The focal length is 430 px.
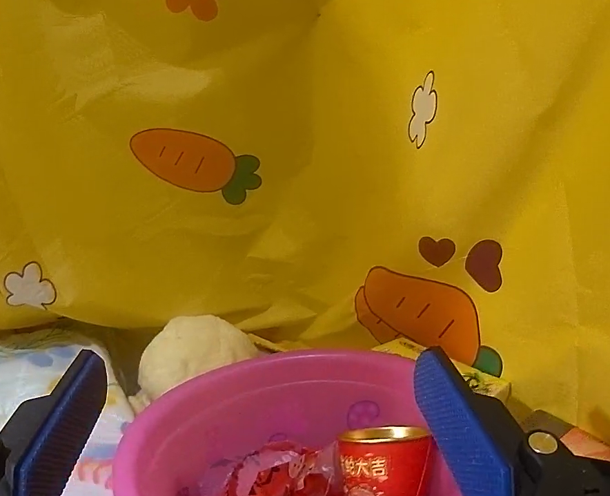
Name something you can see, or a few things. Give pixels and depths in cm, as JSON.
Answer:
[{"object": "red paper cup", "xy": [381, 485], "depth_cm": 24.9}, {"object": "pink bucket", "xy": [152, 473], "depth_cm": 24.6}]

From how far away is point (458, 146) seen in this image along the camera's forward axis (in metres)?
0.347

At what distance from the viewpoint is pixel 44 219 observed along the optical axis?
0.426 meters

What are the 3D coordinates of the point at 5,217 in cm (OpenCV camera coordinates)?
(-32.8, -3.4, 38.6)

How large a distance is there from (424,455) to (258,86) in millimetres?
444

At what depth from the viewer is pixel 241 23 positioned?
1.519 feet

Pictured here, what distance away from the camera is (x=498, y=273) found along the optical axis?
36.7 centimetres

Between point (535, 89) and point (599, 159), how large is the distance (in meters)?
0.072

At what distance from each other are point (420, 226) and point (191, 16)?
1.167 feet

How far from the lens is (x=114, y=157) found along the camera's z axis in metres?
0.494

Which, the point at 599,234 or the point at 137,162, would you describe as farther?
the point at 137,162

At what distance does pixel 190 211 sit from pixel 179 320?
15.0 cm

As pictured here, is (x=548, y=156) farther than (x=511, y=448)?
Yes

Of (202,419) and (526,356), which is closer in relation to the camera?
(202,419)

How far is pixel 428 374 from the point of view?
111 mm

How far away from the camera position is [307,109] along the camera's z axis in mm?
527

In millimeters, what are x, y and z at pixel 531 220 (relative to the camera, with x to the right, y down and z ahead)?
(192, -23, 322)

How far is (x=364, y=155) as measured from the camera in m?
0.476
